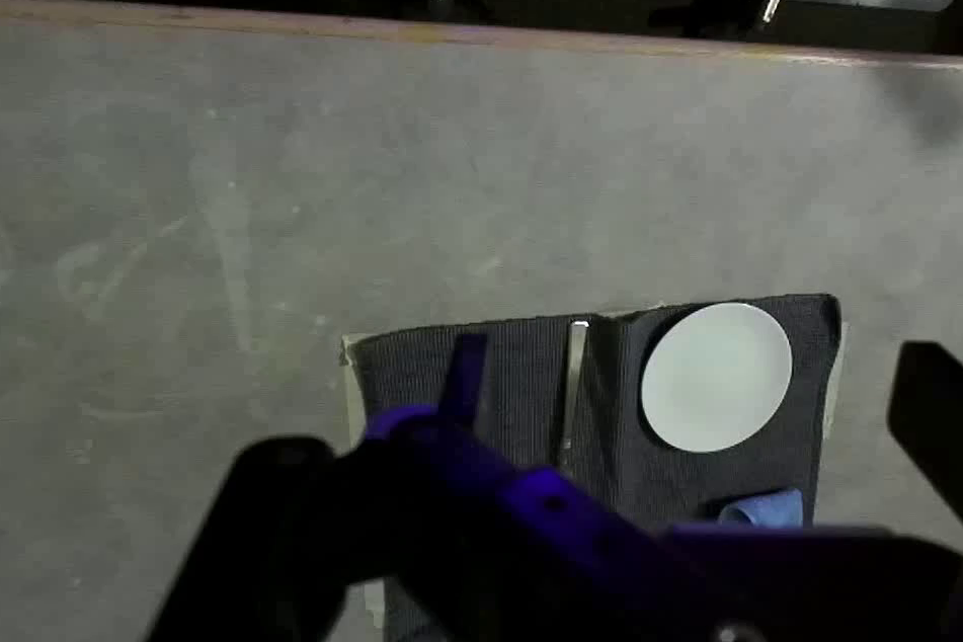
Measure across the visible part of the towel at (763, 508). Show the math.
Actual size ≈ 7.7 cm
Endpoints: (722, 508), (802, 508)
Size in the image = 802 - 722 = 80 px
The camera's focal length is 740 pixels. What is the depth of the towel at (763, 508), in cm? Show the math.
Depth = focal length × actual size / size in the image = 740 × 7.7 / 80 = 71.2 cm
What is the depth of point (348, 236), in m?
0.532
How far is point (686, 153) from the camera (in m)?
0.582
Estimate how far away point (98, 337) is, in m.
0.508
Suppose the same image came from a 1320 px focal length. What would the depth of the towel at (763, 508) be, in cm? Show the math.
Depth = focal length × actual size / size in the image = 1320 × 7.7 / 80 = 127.0 cm
